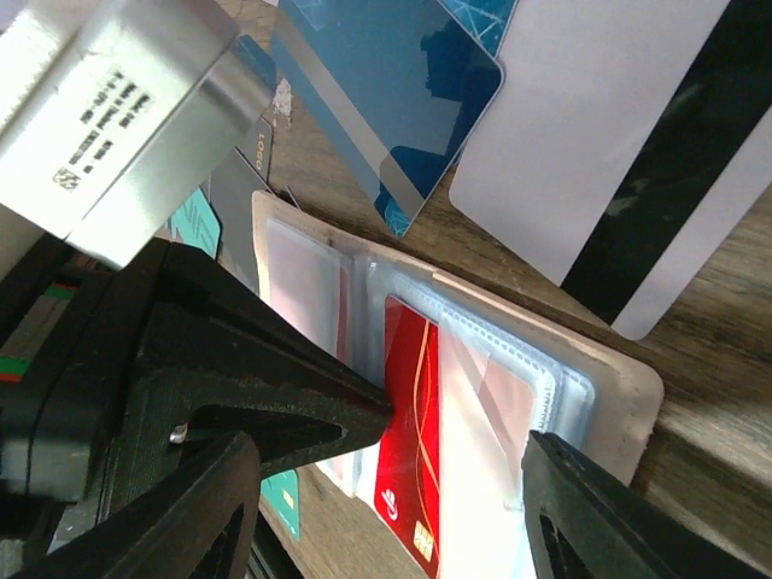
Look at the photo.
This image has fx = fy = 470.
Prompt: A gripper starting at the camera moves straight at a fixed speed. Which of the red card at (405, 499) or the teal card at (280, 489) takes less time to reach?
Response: the red card

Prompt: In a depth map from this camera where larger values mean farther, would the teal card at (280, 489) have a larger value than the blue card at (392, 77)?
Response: yes

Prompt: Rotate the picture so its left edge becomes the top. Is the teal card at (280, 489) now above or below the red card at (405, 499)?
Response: above

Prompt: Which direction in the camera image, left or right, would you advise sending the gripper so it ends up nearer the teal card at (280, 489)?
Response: left

